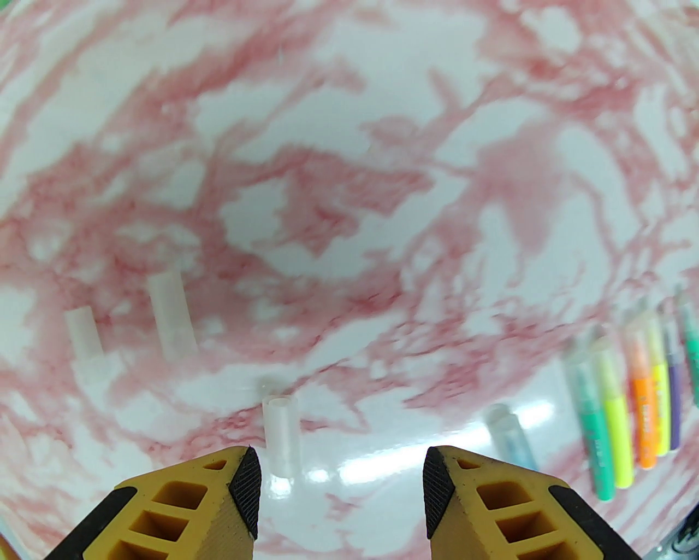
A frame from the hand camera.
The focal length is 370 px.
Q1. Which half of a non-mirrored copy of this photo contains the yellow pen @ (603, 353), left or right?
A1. Right.

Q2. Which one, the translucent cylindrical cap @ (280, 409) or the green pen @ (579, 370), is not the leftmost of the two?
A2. The green pen.

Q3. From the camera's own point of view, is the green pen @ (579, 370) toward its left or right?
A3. Right.

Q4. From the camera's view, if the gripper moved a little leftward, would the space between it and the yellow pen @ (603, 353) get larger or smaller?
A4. Larger.

